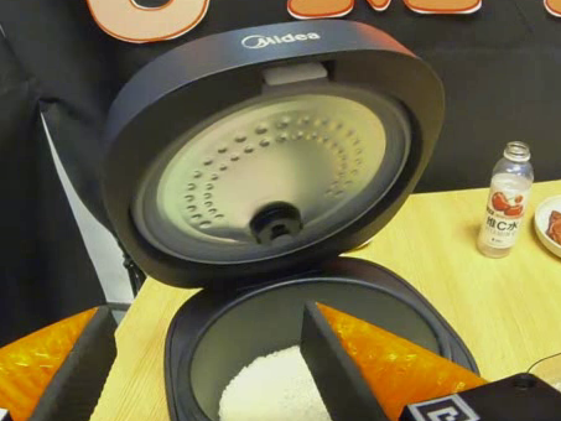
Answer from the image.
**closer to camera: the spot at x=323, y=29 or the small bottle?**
spot at x=323, y=29

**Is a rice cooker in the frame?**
Yep.

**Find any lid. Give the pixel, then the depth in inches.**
x=273, y=150, 10 inches

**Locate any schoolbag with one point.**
Not in this picture.

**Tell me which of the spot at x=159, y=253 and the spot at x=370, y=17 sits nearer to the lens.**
spot at x=159, y=253

